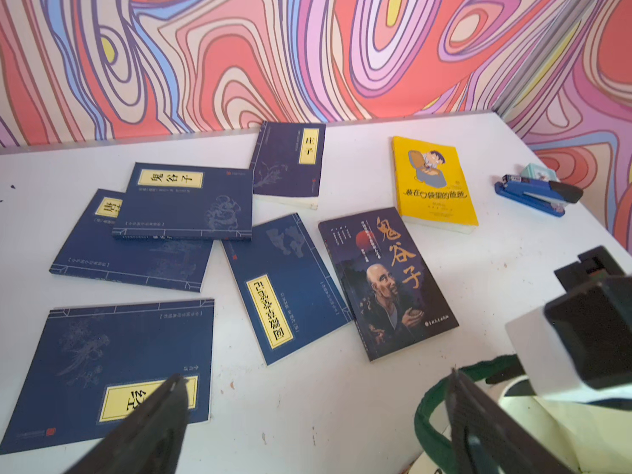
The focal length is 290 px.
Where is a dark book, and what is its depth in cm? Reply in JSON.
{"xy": [396, 301], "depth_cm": 43.0}
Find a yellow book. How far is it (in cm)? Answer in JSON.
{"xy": [430, 182], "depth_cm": 56.9}
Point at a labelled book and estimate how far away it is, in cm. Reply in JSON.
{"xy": [152, 262], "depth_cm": 39.0}
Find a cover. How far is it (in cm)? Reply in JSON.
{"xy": [110, 351], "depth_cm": 33.0}
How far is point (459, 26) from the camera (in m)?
0.60
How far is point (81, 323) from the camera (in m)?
0.34
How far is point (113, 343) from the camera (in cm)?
33.5
